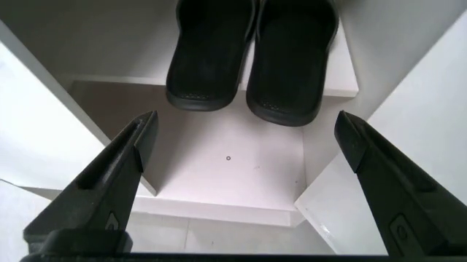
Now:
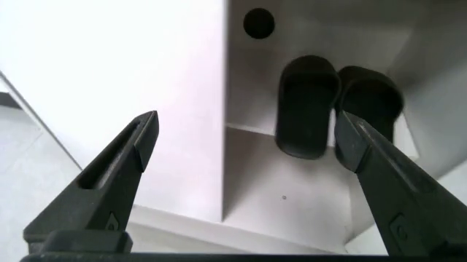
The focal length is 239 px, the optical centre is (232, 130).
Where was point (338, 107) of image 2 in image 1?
[255, 35]
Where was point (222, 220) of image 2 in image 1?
[156, 193]
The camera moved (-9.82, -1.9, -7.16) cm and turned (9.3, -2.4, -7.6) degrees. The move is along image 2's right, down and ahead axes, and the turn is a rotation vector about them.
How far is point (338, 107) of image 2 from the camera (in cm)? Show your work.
Match in image 1: (255, 35)
Lens distortion: small
Corrected for the turn = (255, 35) rotated by (-9.3, 2.4, 7.6) degrees = (273, 81)
Shift in x = 273 - 338 = -65 px
Pixels from centre = 273 - 232 = 41 px
Depth = (focal length * move right - pixels from centre * move ahead) / shift = (239 * (-9.82) - 41 * (-7.16)) / (-65) = (-2346.98 - (-293.56)) / (-65) = -2053.42 / (-65) = 31.6 cm
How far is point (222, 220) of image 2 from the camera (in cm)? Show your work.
Match in image 1: (156, 193)
Lens distortion: small
Corrected for the turn = (156, 193) rotated by (-9.3, 2.4, 7.6) degrees = (152, 225)
Shift in x = 152 - 222 = -70 px
Pixels from centre = 152 - 232 = -80 px
Depth = (focal length * move right - pixels from centre * move ahead) / shift = (239 * (-9.82) - (-80) * (-7.16)) / (-70) = (-2346.98 - 572.8) / (-70) = -2919.78 / (-70) = 41.7 cm
